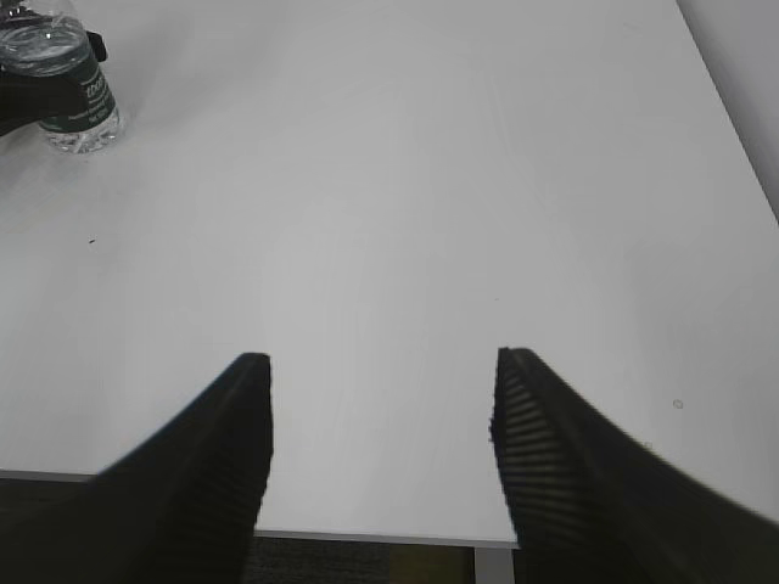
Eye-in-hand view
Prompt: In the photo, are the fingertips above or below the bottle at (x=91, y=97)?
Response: below

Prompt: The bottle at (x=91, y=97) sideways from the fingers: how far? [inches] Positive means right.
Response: -8.7

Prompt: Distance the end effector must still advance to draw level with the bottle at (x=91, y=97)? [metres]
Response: 0.386

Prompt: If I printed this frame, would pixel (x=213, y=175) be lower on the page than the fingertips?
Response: no

